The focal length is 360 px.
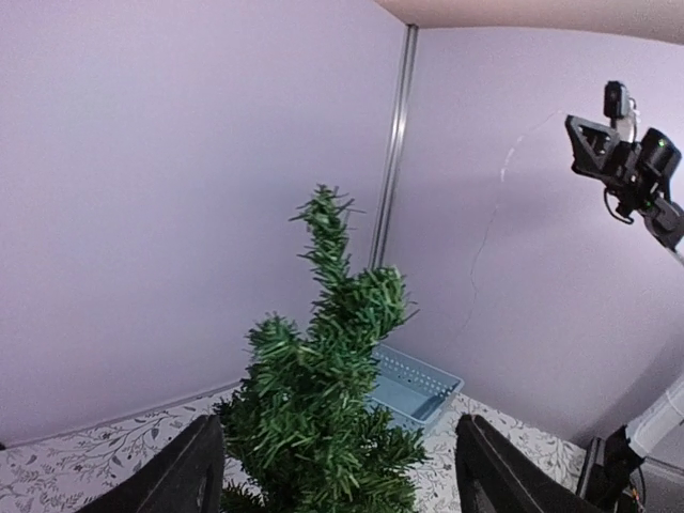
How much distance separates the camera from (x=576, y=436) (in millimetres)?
693

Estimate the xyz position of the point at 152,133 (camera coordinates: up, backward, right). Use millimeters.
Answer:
(189, -511, -298)

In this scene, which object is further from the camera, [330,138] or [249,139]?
[330,138]

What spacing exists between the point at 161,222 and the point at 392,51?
2.383ft

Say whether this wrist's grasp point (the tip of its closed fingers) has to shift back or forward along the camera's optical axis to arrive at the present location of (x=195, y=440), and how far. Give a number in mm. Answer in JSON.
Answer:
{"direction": "back", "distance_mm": 18}

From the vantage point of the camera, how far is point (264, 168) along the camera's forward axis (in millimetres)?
696

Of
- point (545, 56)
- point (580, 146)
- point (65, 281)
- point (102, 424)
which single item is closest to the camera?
point (580, 146)

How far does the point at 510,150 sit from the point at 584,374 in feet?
1.845

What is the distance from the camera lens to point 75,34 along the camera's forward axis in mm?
365

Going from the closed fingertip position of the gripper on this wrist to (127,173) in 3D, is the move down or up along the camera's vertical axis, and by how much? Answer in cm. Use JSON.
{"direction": "up", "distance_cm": 17.5}

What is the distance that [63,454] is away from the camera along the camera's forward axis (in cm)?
42.8

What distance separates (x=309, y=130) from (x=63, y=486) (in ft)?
2.680

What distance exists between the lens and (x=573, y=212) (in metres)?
0.695

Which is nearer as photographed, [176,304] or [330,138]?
[176,304]

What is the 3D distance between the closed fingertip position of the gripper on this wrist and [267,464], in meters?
0.128

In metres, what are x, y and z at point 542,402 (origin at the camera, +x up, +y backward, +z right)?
(-0.375, -0.757, 0.507)

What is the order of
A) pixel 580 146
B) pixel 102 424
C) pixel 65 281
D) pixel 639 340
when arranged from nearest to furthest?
pixel 580 146, pixel 65 281, pixel 102 424, pixel 639 340

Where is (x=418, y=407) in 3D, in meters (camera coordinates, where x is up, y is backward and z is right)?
(-0.352, -0.758, 0.180)

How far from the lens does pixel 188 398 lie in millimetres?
677

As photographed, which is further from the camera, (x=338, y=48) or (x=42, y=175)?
(x=338, y=48)

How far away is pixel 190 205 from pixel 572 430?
99.3 centimetres

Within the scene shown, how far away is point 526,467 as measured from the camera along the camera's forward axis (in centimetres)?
6.1

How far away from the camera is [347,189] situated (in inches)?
35.31

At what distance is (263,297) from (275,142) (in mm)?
333

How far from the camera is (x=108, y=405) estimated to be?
1.824 feet

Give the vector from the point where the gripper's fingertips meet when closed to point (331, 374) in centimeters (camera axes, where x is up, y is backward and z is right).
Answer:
(-1.6, -10.0, -0.4)

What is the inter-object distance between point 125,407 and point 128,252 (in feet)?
1.031
